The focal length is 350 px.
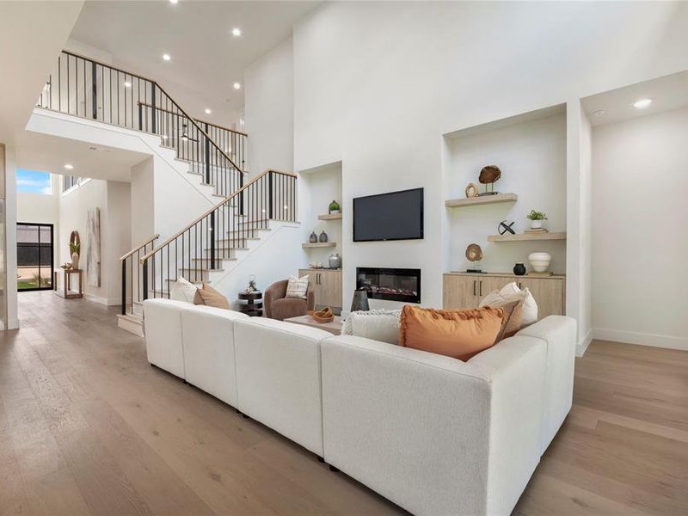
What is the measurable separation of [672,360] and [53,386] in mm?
6030

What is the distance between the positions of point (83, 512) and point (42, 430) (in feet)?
3.51

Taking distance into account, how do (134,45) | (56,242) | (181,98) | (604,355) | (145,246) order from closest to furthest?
(604,355) → (145,246) → (134,45) → (181,98) → (56,242)

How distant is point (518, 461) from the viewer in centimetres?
154

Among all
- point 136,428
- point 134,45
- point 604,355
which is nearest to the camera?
point 136,428

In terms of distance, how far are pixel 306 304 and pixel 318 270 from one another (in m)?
1.27

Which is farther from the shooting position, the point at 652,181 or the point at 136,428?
the point at 652,181

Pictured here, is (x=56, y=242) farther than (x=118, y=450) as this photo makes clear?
Yes

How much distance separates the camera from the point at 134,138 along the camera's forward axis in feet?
19.2

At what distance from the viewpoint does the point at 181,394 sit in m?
2.78

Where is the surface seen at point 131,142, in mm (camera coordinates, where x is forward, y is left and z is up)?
(5820, 3664, 1985)

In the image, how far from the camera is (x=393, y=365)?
1490 mm

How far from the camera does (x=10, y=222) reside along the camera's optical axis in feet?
16.8

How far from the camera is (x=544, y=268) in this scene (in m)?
4.46

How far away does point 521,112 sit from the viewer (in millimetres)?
4423

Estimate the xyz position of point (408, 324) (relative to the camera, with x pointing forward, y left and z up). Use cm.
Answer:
(163, -30, -31)

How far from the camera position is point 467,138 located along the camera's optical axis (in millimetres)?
5251

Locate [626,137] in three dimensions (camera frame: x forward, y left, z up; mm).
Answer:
(4548, -3551, 1525)

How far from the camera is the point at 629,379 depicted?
128 inches

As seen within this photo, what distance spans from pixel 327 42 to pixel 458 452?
23.4ft

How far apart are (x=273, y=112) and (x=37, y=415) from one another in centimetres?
717

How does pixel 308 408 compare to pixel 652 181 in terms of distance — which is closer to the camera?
pixel 308 408

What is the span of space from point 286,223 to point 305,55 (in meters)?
3.40
